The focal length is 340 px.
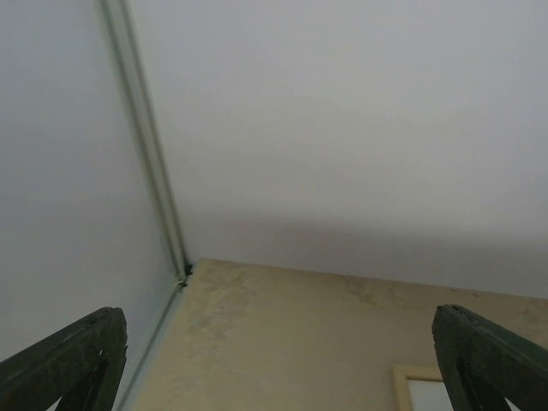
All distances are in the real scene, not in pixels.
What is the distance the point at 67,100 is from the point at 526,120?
536 mm

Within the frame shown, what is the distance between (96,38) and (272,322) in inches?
18.53

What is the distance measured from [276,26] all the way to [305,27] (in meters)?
0.035

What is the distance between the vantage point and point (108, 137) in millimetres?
424

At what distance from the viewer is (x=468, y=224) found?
1.702 ft

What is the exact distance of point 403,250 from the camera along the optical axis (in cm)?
57.3

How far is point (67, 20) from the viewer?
341 millimetres

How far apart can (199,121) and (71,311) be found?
29.5cm

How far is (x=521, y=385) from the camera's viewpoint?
0.201ft

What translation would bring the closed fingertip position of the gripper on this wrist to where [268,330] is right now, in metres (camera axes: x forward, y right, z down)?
(0.449, -0.012, 0.168)

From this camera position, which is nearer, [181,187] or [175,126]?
[175,126]

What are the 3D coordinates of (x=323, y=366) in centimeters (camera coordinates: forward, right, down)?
(49.7, 7.2, 23.8)

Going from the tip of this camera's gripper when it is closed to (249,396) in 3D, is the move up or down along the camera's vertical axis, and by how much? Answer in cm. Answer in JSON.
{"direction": "down", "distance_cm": 23.1}

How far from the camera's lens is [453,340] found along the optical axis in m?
0.083

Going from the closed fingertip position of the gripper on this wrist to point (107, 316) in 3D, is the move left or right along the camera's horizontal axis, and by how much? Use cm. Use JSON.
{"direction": "left", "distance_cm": 4.5}

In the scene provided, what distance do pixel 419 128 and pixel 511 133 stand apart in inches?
4.48

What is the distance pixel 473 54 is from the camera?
376 mm

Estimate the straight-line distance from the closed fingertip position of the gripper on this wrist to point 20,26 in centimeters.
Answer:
35.5

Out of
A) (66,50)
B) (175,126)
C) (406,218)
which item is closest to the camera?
(66,50)

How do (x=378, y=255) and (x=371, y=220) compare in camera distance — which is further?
(x=378, y=255)

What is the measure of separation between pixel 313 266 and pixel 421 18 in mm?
428

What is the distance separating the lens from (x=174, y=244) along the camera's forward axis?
0.625 m

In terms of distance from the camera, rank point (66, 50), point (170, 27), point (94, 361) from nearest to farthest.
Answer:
point (94, 361) → point (66, 50) → point (170, 27)

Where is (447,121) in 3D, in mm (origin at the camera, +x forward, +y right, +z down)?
(427, 221, -110)

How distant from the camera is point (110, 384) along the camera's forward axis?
8.6 centimetres

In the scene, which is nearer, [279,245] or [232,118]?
[232,118]

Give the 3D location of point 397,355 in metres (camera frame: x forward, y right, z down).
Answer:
(0.508, 0.187, 0.228)
